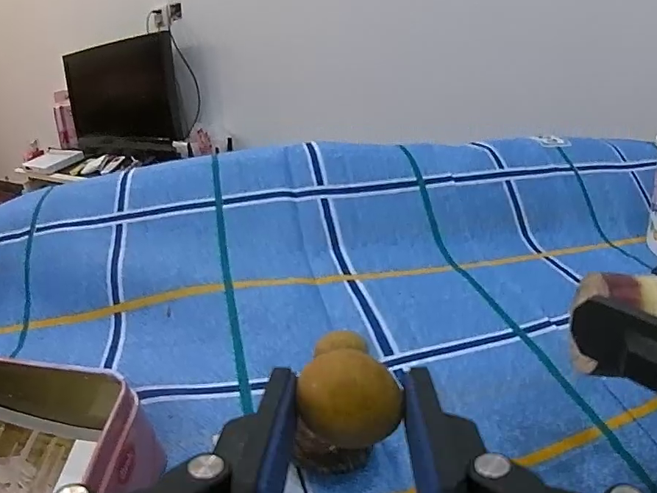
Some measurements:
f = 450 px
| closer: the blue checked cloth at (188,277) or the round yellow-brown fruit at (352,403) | The round yellow-brown fruit |
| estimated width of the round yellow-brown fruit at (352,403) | 2.7 centimetres |
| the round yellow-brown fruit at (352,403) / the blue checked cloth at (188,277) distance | 20.5 centimetres |
